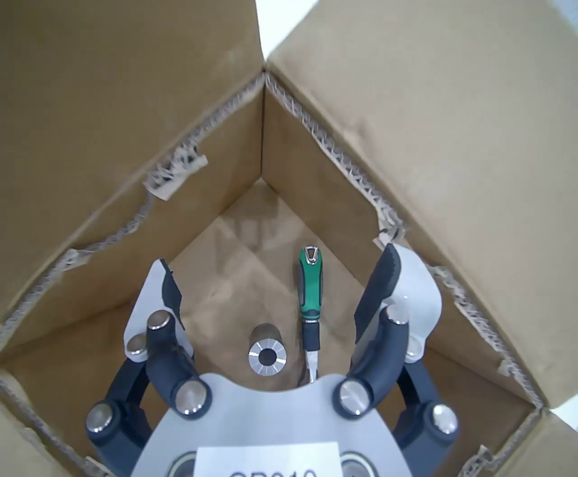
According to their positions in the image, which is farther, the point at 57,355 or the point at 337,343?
the point at 337,343

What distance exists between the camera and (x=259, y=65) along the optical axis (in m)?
0.117

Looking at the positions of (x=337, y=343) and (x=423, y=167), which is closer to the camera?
(x=423, y=167)

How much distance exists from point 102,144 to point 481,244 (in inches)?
7.80

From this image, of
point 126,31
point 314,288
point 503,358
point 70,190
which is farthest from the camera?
point 314,288

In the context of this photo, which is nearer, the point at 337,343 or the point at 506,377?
the point at 506,377

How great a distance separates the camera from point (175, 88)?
9.4 cm

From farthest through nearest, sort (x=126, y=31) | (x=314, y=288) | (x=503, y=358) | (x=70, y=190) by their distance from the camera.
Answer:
1. (x=314, y=288)
2. (x=503, y=358)
3. (x=70, y=190)
4. (x=126, y=31)

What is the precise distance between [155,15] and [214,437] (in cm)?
12.8

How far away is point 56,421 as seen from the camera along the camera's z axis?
4.70 inches

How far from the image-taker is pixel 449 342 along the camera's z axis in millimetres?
190

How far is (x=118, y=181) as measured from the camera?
0.110 m

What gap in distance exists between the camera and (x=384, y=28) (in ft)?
0.343

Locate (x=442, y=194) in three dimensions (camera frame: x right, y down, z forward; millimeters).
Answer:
(91, -24, 117)

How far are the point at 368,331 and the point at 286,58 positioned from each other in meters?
0.139

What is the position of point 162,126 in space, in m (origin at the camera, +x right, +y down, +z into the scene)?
(-0.057, -0.055, 0.104)

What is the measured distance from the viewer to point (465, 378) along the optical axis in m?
0.199

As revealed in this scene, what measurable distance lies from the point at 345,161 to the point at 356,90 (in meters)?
0.037

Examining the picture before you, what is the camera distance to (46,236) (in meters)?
0.101

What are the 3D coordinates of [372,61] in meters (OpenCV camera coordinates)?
(0.049, -0.094, 0.108)

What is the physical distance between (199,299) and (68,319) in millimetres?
120

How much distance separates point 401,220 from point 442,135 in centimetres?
5.0

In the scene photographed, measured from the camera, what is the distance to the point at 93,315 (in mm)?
199
